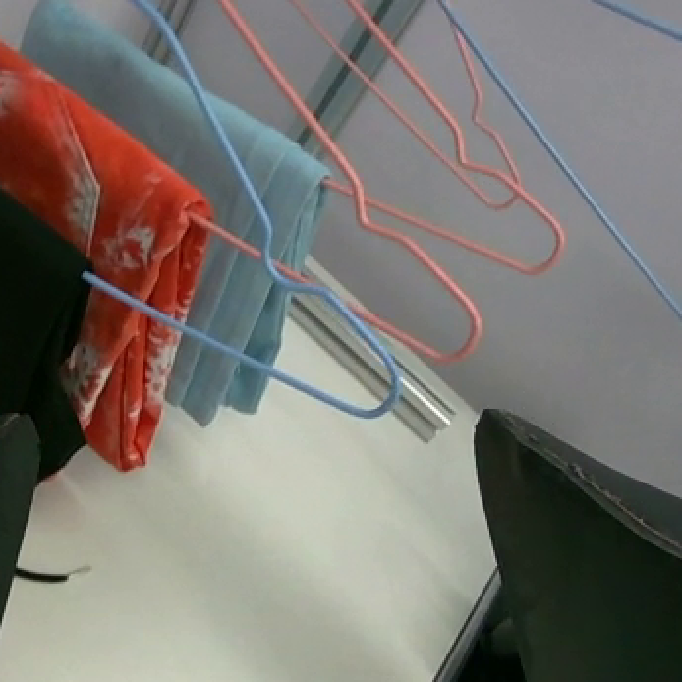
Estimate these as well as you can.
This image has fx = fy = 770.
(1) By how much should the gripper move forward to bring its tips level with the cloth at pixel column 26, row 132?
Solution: About 0.279 metres.
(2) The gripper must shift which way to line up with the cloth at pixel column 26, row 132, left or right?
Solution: Left.
